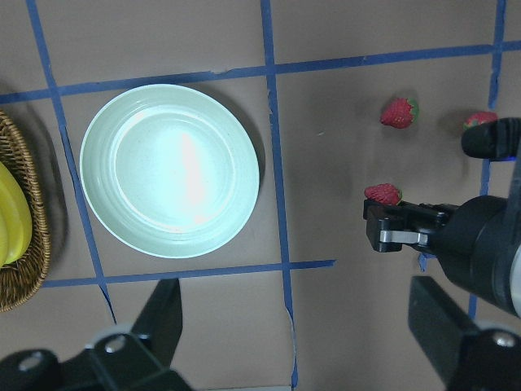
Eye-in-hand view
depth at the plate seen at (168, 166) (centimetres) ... 44
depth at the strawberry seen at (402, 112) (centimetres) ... 39
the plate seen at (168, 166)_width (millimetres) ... 197
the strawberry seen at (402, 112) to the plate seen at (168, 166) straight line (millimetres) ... 260
